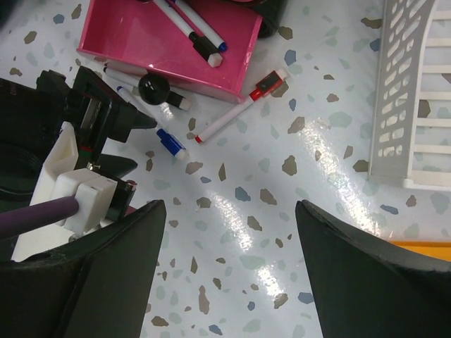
gripper pushed 27 centimetres where it points... still short of the white pen @ 204,27?
Answer:
no
Quick check: fingertips to the blue marker @ 168,140, along the approach axis, how far in centimeters?
Answer:
13.0 centimetres
how far is the blue marker @ 168,140 off the gripper centerline, left or right in centimeters?
Answer:
left 6.5 centimetres
Which way to the white pen @ 204,27 from the tool tip, left or right?
Answer:
left
